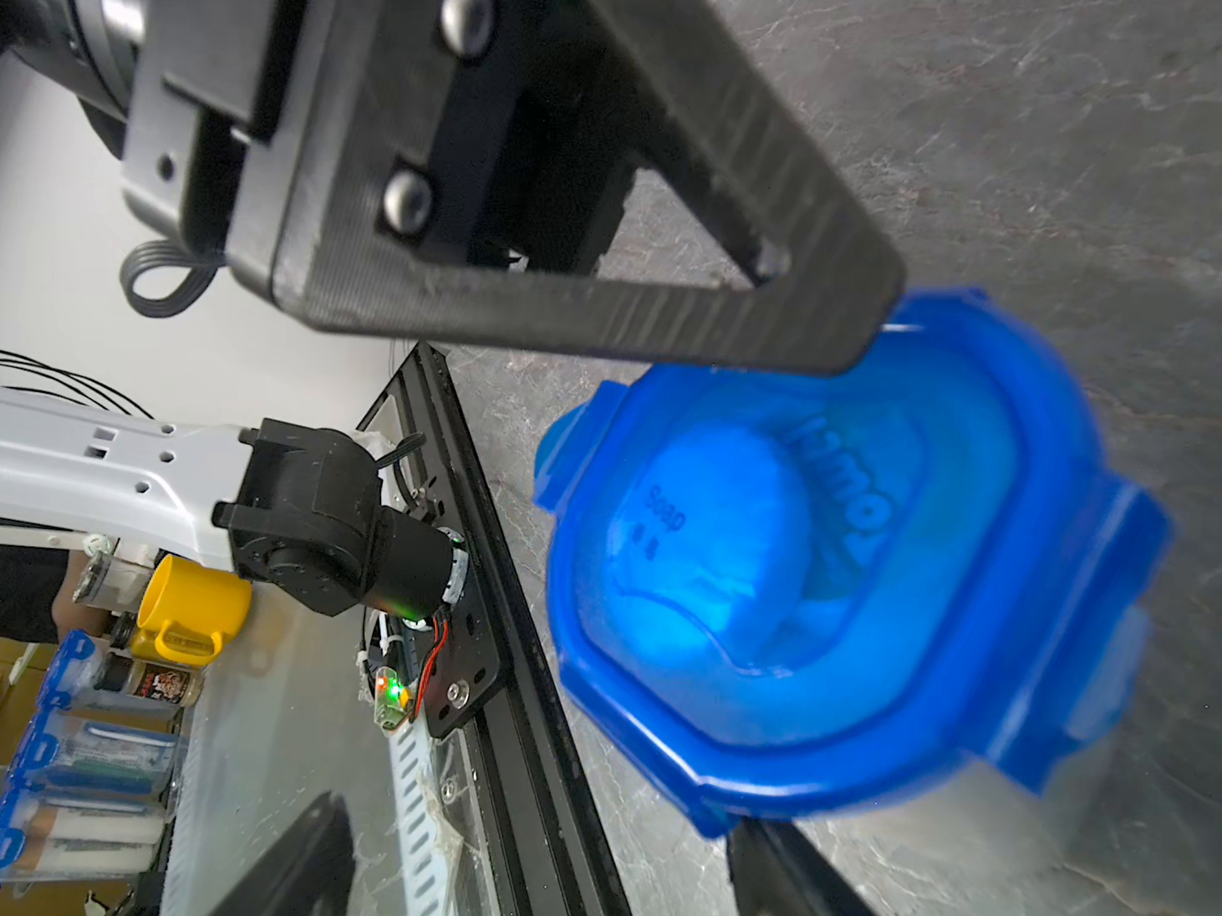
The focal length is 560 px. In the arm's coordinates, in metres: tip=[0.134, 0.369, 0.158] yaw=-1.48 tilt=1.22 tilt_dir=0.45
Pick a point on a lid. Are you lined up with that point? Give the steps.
Lid: at (852, 566)
Spot straight below the gripper: (859, 867)
Gap right in the image ≈ 0.057 m
Gap up in the image ≈ 0.027 m
Image right, in the arm's axes = (cos(yaw), sin(yaw)) = (cos(-1.48), sin(-1.48)) = (0.091, -0.996)
Image up, in the arm's axes = (-sin(yaw), cos(yaw)) = (0.996, 0.091)
Move = gap right * image right + gap up * image up = 0.057 * (0.091, -0.996) + 0.027 * (0.996, 0.091) = (0.032, -0.054) m
New position = tip + move = (0.134, 0.369) + (0.032, -0.054) = (0.166, 0.315) m
Length of the move = sqrt(0.032^2 + (-0.054)^2) = 0.063 m
Lined up (within 0.02 m)? 0.063 >= 0.02, so no
